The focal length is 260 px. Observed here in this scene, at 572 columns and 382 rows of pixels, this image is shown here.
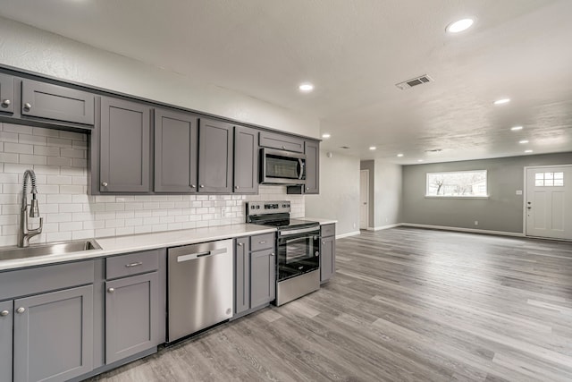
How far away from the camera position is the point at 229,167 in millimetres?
2939

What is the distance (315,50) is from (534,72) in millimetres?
2221

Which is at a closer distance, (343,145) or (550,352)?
(550,352)

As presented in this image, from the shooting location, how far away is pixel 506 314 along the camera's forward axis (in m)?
2.91

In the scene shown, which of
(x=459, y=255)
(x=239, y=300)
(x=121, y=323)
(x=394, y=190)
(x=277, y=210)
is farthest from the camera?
(x=394, y=190)

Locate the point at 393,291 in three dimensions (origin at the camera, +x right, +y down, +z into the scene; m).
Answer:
(1.50, 1.39, 3.57)

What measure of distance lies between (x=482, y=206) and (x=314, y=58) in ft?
28.9

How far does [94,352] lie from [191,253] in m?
0.91

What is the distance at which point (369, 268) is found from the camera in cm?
461

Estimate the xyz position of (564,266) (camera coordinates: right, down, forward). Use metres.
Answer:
(5.22, 1.41, 4.81)

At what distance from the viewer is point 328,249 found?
12.3 ft

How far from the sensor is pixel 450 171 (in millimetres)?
9031

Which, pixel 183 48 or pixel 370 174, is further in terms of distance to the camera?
pixel 370 174

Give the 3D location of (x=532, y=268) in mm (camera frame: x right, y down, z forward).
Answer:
(4455, 1407, 4641)

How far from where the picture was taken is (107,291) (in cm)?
187

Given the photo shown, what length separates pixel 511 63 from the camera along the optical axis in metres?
2.38

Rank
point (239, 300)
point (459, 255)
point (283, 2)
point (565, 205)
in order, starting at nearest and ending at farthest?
point (283, 2), point (239, 300), point (459, 255), point (565, 205)

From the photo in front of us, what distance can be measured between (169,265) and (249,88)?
2.09 meters

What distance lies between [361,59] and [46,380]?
11.0 ft

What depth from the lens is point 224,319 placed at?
2572 mm

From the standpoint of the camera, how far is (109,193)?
85.0 inches

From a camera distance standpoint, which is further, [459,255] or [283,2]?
[459,255]

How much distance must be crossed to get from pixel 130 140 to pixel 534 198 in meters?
10.2
